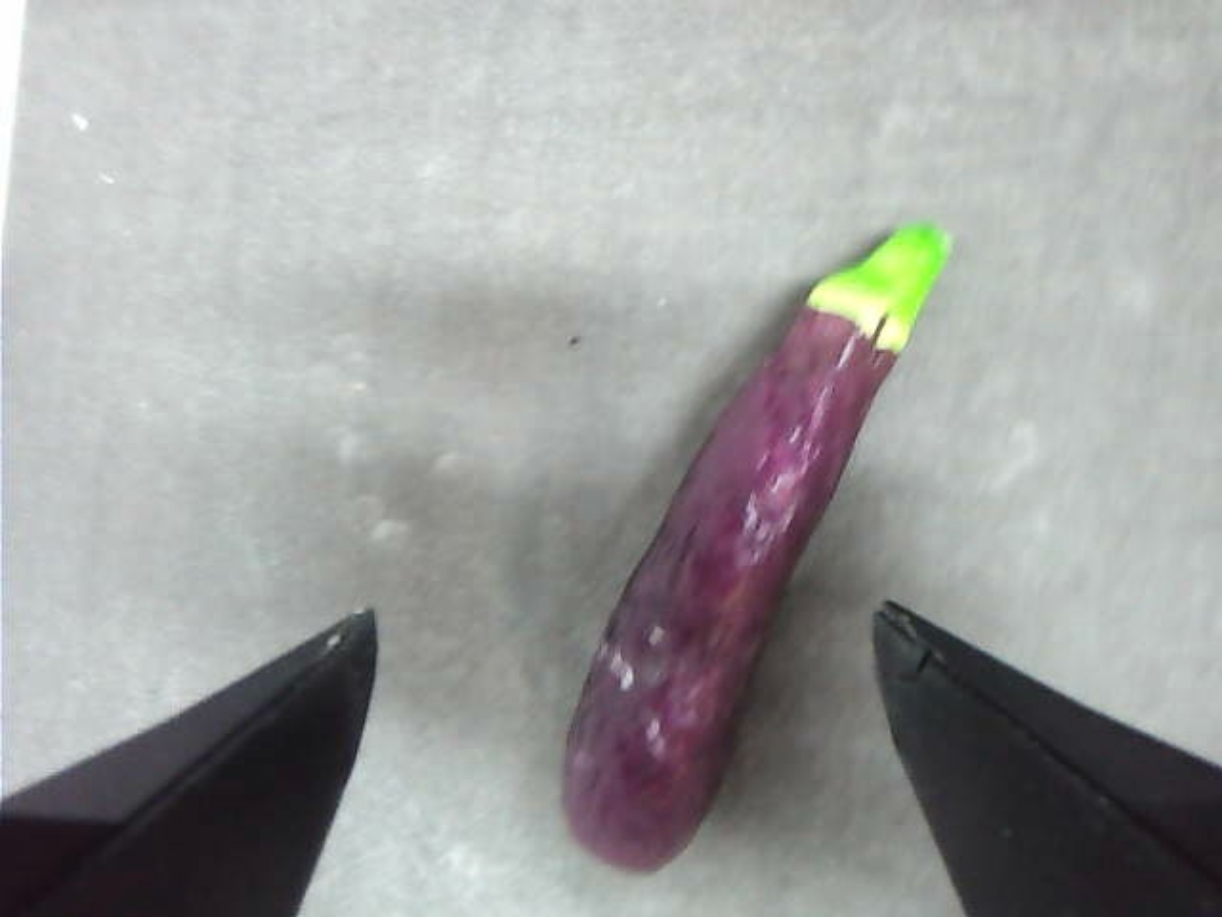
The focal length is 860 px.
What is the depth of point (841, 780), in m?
0.222
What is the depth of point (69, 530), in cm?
35.9
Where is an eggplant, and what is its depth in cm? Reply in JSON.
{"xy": [646, 755], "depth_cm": 20.5}
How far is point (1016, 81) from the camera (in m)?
0.206
